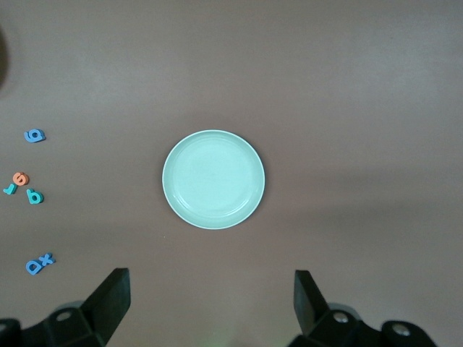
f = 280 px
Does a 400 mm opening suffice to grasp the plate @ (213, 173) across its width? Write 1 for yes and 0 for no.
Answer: 1
